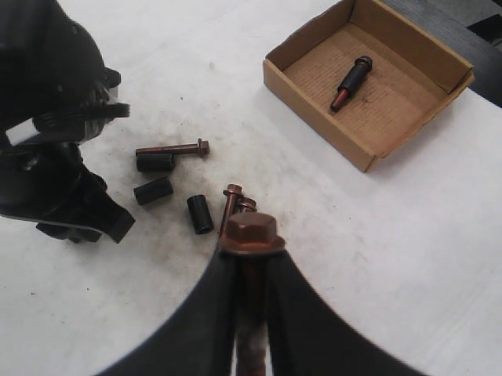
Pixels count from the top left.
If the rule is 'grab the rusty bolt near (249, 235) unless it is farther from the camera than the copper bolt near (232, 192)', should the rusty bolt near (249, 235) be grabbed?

yes

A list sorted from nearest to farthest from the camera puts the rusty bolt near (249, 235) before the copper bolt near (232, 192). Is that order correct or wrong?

correct

